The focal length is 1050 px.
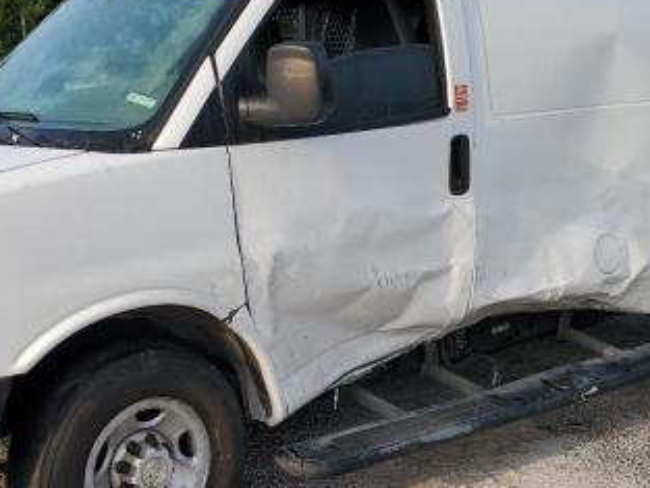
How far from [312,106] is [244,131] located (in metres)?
0.25

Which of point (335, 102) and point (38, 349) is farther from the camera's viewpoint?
point (335, 102)

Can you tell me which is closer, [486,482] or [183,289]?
[183,289]

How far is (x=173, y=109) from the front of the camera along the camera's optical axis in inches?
134

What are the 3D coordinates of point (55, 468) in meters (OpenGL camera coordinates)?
(-0.82, -0.68, -3.17)

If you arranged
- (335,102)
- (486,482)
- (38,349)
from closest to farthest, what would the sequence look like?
(38,349), (335,102), (486,482)

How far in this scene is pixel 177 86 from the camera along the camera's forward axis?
3442mm

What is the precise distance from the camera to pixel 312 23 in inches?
156

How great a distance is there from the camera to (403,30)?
4145 mm

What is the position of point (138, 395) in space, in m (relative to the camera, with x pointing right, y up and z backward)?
(-0.59, -0.48, -3.29)

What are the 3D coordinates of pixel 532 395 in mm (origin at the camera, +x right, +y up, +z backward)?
(864, -632, -4402)

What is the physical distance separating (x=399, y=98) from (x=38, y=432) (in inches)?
70.2

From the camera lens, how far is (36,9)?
1807 inches

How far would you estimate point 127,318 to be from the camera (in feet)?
11.1

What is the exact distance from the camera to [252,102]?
3.48m

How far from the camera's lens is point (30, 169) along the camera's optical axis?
3.17m

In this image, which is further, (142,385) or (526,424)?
(526,424)

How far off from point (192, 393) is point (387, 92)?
52.7 inches

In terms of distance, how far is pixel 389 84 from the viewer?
394 cm

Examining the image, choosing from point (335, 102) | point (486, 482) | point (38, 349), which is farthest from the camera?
point (486, 482)

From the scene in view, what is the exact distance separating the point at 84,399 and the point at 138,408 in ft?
0.65

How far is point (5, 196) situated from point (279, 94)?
3.11 feet

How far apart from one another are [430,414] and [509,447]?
865 mm
